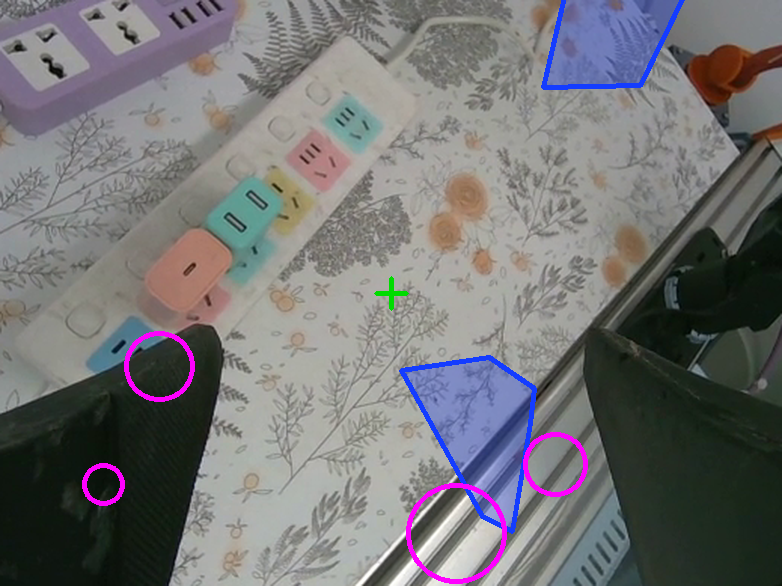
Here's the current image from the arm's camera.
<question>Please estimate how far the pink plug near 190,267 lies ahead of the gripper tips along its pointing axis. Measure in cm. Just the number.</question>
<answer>10</answer>
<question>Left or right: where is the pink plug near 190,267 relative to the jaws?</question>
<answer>left</answer>
